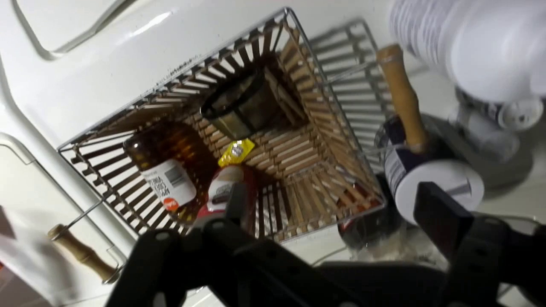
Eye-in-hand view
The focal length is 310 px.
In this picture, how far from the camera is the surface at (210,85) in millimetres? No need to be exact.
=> Approx. 411 mm.
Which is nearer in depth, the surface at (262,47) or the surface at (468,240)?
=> The surface at (468,240).
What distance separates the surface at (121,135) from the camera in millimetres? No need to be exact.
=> Approx. 441 mm.
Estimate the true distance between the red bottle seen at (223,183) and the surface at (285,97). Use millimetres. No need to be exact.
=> Approx. 140 mm.
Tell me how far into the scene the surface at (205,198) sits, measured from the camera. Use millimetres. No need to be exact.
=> Approx. 452 mm.
